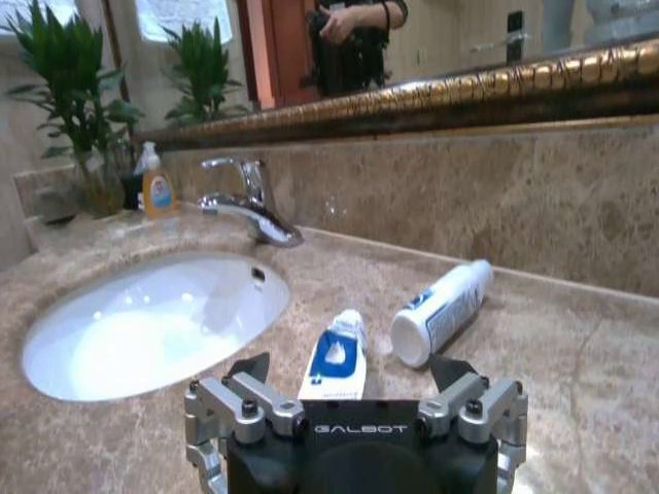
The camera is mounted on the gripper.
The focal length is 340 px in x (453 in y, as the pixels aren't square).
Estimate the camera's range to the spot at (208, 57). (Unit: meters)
About 1.191 meters.
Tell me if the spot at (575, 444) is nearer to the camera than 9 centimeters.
No.
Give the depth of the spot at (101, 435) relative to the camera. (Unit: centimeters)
About 26.9 centimeters.
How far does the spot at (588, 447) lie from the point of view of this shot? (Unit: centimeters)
About 20.5 centimeters.
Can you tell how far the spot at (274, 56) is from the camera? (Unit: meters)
About 2.581 meters.
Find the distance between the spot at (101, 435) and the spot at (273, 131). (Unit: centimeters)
About 51.1 centimeters.
